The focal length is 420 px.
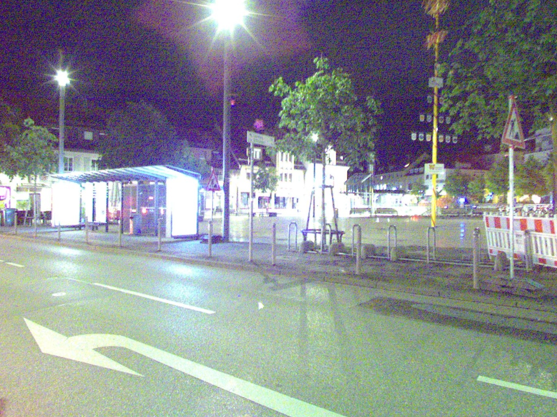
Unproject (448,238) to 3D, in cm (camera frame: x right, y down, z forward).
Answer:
(622, 107, 1619)

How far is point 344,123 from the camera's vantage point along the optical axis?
1309cm

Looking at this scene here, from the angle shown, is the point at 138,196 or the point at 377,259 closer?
the point at 377,259

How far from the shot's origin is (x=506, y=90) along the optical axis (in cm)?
871

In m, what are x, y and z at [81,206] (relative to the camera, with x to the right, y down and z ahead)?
(-9.90, -0.08, 19.98)

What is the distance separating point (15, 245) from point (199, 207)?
22.3 ft

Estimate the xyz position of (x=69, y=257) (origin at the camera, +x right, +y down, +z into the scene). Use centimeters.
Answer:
(-560, 130, 1067)

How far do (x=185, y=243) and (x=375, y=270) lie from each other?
23.5 feet

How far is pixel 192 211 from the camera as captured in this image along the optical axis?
14817mm

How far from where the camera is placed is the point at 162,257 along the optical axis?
10649 millimetres

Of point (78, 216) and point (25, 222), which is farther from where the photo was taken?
point (25, 222)

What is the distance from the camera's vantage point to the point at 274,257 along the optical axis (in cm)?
1069

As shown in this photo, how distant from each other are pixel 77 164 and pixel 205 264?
3427 cm

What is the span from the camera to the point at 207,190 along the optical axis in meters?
13.6

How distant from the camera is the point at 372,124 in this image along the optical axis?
1307 cm

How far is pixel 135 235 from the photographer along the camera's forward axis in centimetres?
1645

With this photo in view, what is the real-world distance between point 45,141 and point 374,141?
66.1 feet

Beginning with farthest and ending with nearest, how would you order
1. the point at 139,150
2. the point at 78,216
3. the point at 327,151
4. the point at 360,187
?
the point at 360,187, the point at 139,150, the point at 78,216, the point at 327,151

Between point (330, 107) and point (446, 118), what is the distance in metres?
14.1

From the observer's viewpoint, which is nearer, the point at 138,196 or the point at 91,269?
the point at 91,269

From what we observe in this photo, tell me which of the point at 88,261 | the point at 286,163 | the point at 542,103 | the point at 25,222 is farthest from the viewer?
the point at 286,163

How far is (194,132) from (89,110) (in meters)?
13.7

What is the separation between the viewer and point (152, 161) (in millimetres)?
33514
